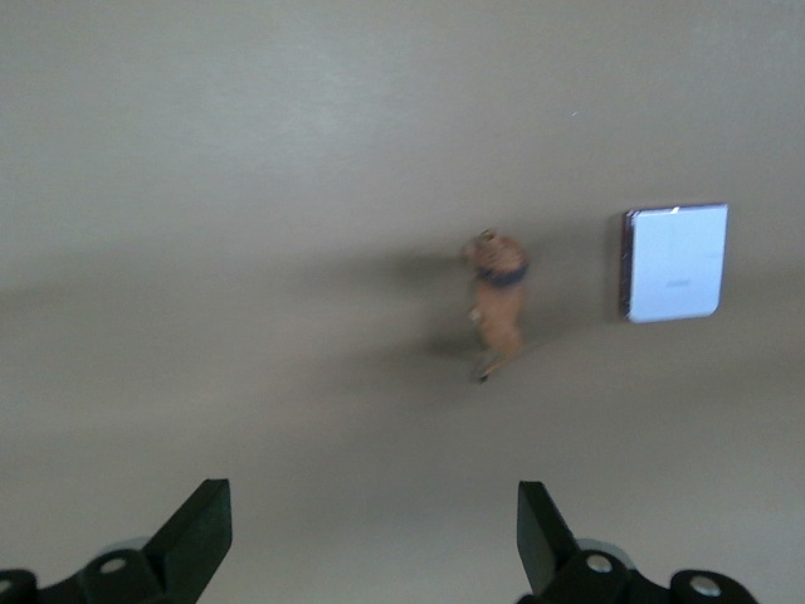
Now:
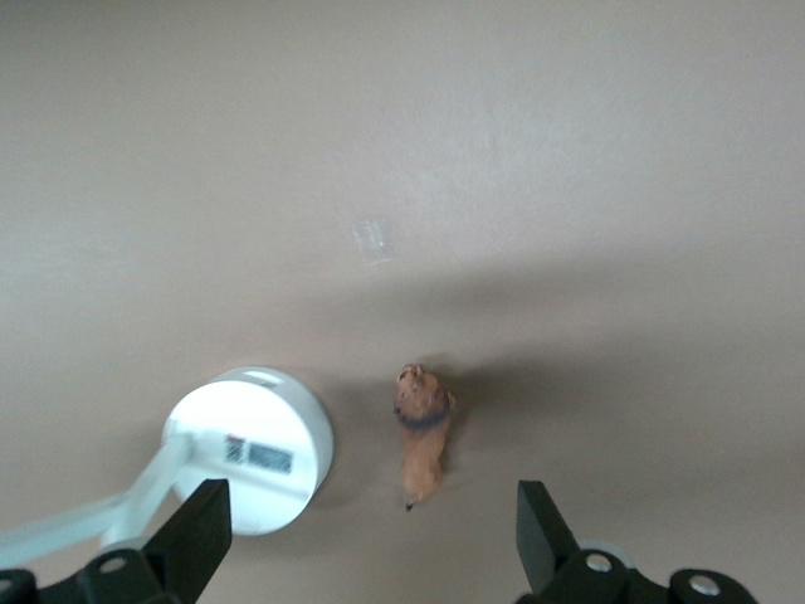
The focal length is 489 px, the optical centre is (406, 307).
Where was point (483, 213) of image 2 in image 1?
out of view
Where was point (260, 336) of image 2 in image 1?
out of view
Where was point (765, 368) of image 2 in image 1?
[277, 242]
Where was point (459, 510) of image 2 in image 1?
[31, 391]
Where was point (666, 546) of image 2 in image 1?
[224, 408]
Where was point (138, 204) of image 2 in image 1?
out of view
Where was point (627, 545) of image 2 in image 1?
[191, 410]
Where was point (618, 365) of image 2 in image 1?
[151, 243]
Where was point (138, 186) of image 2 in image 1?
out of view
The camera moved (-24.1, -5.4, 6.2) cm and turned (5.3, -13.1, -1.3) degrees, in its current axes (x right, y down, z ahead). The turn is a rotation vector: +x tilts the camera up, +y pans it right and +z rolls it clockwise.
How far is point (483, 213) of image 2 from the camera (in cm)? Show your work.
In image 1: out of view, so can't triangulate
Depth ≈ 32.2 cm
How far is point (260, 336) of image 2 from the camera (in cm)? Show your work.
In image 1: out of view, so can't triangulate
Depth ≈ 36.2 cm
